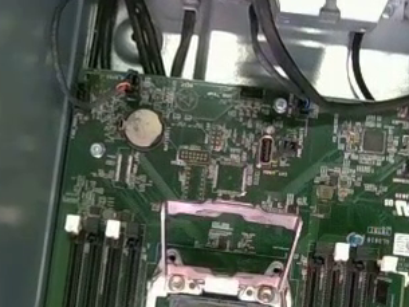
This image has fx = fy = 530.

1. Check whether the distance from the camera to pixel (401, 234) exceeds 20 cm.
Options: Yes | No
Yes
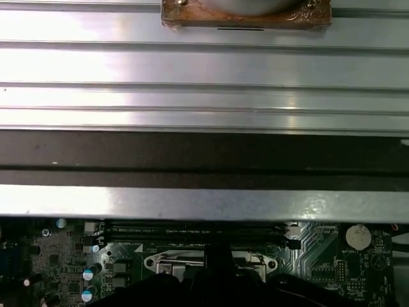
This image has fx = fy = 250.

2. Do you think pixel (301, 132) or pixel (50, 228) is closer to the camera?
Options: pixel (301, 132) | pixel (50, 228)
pixel (50, 228)
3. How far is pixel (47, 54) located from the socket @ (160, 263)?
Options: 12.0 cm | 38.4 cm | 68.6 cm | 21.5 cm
21.5 cm
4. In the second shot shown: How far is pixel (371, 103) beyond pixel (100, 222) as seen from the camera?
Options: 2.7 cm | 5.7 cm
5.7 cm
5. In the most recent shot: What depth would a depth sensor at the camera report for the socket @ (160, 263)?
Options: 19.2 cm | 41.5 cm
19.2 cm
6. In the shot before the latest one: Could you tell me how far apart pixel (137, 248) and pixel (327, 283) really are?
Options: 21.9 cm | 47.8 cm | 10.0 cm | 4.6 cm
10.0 cm
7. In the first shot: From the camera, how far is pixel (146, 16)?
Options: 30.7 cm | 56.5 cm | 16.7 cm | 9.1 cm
30.7 cm
